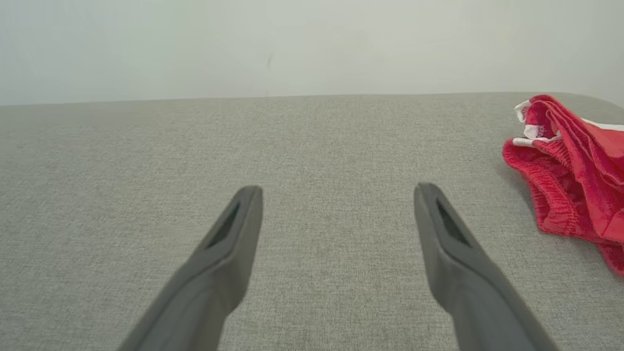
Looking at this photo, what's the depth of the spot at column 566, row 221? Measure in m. 0.223 m
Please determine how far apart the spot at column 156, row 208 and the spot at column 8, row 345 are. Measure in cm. 11.6 cm
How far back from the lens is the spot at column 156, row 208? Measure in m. 0.292 m
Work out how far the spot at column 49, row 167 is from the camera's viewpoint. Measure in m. 0.356 m
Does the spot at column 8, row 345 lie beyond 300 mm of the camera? no
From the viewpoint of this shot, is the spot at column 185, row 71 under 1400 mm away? yes
